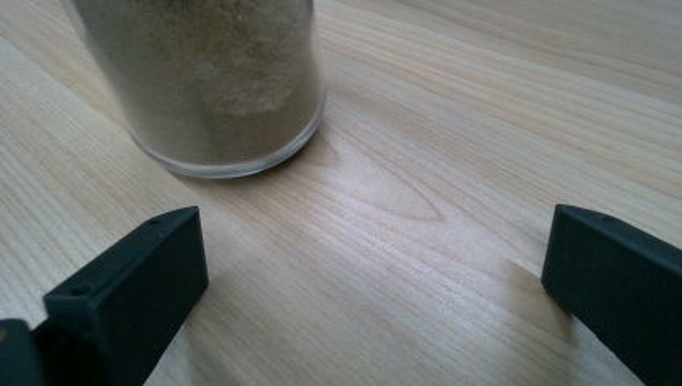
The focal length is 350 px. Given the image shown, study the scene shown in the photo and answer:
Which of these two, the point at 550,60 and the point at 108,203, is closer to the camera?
the point at 108,203

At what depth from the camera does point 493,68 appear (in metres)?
0.205

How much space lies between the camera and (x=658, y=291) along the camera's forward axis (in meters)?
0.065

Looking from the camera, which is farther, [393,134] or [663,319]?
[393,134]

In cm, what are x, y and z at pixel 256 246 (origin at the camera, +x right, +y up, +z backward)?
(-3.2, -2.1, -13.5)

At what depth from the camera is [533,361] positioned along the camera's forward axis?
0.111 metres

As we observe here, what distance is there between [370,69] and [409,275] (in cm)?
12.7

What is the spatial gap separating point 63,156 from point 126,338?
0.474ft

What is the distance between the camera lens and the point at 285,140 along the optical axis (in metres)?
0.147

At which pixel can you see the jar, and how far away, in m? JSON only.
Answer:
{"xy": [213, 79], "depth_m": 0.113}

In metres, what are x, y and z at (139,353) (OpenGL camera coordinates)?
(-0.038, -0.030, -0.066)

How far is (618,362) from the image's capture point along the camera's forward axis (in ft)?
0.298

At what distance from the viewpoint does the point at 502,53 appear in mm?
214

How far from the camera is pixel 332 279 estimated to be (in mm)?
128

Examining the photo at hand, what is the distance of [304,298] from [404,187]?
2.51 inches

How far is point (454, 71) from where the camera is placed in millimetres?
203

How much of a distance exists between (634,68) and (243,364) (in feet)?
0.849

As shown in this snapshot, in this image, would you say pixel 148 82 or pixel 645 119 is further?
pixel 645 119
